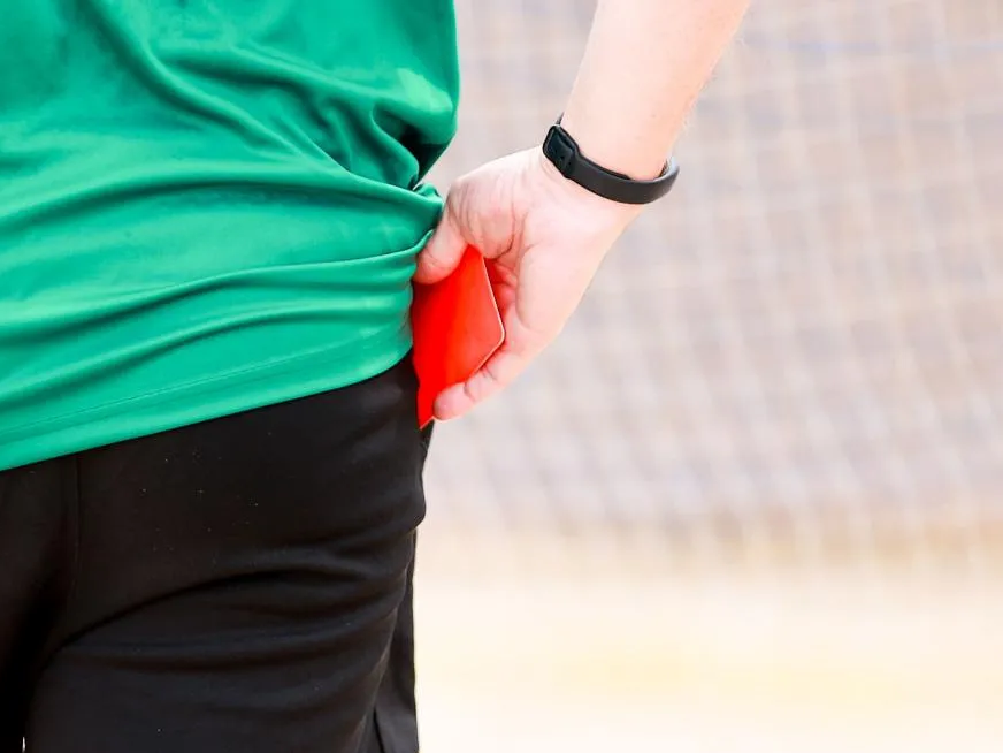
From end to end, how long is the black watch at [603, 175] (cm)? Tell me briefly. Best guess, 6.5 cm.
